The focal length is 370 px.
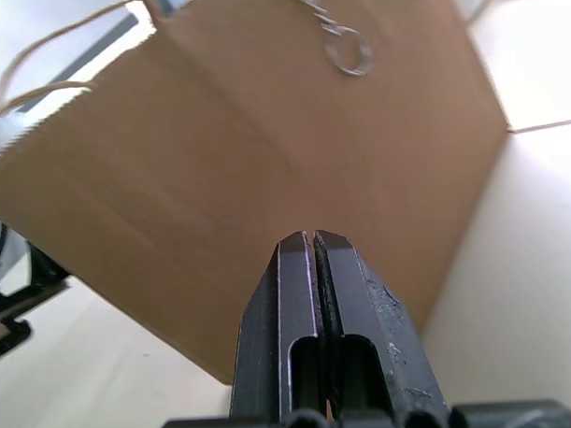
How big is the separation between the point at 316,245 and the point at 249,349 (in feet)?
0.107

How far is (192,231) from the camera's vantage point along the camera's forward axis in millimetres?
110

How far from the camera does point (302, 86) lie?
0.131m

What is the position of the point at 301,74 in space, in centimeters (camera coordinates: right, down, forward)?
(0.6, -5.0, 13.1)

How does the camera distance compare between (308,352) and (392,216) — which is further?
(392,216)

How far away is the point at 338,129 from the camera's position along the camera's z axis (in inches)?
5.48

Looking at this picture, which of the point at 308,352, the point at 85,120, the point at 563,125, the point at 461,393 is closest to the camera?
the point at 308,352

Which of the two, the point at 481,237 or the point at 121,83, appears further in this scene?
the point at 481,237

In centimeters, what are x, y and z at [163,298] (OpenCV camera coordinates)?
(-3.5, 2.4, 10.5)

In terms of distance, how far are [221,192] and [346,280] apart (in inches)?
2.22

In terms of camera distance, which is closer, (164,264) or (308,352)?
(308,352)

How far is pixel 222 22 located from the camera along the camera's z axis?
11.7cm

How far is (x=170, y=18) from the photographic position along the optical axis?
0.353 feet

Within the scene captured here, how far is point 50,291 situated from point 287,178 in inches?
5.83

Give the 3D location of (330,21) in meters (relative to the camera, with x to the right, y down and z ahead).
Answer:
(0.017, -0.072, 0.138)

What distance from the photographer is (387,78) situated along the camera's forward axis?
153 mm

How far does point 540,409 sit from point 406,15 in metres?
0.157

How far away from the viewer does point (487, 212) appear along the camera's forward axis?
0.196m

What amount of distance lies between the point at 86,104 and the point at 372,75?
10.6 cm

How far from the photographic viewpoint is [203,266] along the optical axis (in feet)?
0.361

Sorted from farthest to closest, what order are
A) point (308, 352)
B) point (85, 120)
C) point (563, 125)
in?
point (563, 125)
point (85, 120)
point (308, 352)

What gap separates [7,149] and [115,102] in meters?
0.029

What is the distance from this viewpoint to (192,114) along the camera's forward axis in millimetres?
111
